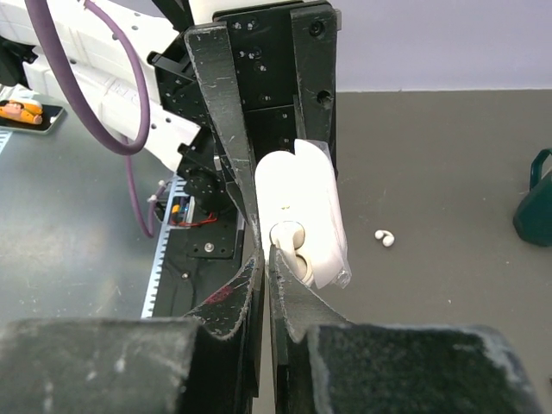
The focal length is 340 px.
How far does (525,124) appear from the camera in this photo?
592mm

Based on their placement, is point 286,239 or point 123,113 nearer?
point 286,239

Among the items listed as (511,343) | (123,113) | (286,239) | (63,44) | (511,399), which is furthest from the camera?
(511,343)

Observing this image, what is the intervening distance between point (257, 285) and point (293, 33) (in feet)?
0.398

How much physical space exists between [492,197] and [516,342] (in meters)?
0.217

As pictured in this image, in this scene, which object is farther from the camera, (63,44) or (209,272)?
(209,272)

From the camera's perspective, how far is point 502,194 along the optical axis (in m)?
0.525

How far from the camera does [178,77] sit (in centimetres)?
28.7

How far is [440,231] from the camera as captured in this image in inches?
19.68

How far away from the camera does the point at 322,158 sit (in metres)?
0.148

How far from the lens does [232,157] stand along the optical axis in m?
0.172

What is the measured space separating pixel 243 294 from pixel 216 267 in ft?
1.332

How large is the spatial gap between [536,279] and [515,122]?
0.298 metres

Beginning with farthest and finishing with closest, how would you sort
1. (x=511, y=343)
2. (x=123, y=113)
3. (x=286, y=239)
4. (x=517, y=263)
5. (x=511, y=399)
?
(x=517, y=263), (x=511, y=343), (x=123, y=113), (x=286, y=239), (x=511, y=399)

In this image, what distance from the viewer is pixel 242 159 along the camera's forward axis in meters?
0.171

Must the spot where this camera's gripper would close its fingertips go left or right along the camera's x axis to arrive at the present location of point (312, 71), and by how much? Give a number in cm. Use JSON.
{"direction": "right", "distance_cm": 2.2}

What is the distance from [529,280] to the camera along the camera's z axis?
45.5 centimetres

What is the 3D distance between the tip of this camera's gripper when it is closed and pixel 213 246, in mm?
359

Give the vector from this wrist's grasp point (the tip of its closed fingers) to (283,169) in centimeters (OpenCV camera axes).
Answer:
(0.7, -3.9, 1.2)

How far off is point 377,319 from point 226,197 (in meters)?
0.264

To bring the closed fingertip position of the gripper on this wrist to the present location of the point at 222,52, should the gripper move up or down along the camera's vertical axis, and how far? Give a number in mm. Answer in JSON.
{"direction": "up", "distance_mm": 96}

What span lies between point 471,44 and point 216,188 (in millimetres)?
545

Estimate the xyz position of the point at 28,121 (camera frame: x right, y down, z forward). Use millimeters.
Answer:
(-467, -167, 630)

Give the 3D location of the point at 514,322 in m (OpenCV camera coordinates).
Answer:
(0.308, 0.145, 0.430)

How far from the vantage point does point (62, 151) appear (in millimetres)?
618

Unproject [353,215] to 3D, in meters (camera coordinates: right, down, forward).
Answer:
(0.119, 0.008, 0.522)
